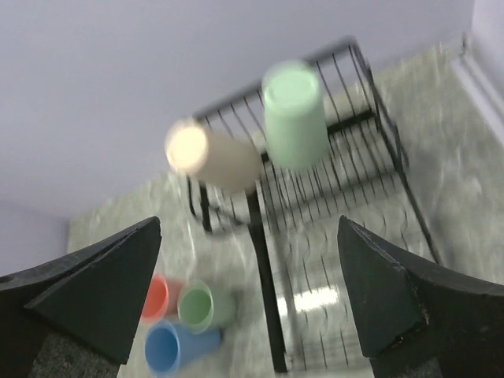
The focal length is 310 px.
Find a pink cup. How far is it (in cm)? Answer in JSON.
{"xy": [165, 309], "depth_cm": 55.5}
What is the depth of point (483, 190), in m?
0.498
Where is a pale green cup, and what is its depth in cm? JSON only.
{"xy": [214, 306], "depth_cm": 53.8}
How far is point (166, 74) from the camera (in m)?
0.568
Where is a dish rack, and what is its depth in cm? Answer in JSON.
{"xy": [293, 210], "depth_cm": 63.9}
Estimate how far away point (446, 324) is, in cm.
6.1
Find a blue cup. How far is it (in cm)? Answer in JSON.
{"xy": [172, 346], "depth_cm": 57.2}
